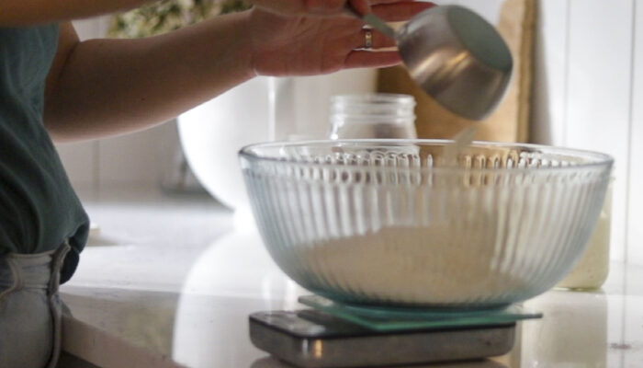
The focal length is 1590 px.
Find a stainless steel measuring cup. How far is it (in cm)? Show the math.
Location: (453, 57)
Opposite edges: (354, 11), (504, 94)
Size in the image = √((504 − 354)² + (94 − 11)²) = 171 px
Physical size ≈ 11.4 cm
Distance from the camera = focal length × physical size / size in the image = 1590 × 11.4 / 171 = 106.0 cm
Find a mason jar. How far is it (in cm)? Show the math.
Location: (372, 116)
Opposite edges: (330, 117), (414, 116)
Size in the image = √((414 − 330)² + (117 − 116)²) = 84 px
Physical size ≈ 9.1 cm
Distance from the camera = focal length × physical size / size in the image = 1590 × 9.1 / 84 = 172.2 cm
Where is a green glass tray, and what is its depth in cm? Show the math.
Location: (418, 316)
Opposite edges: (298, 299), (539, 317)
Size in the image = √((539 − 298)² + (317 − 299)²) = 242 px
Physical size ≈ 16.1 cm
Distance from the camera = focal length × physical size / size in the image = 1590 × 16.1 / 242 = 105.8 cm
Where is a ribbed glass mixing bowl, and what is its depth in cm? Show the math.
Location: (424, 217)
Opposite edges: (253, 212), (595, 220)
Size in the image = √((595 − 253)² + (220 − 212)²) = 342 px
Physical size ≈ 22.4 cm
Distance from the camera = focal length × physical size / size in the image = 1590 × 22.4 / 342 = 104.1 cm
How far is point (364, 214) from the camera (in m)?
1.034
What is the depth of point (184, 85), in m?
1.411
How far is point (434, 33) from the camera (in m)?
1.051
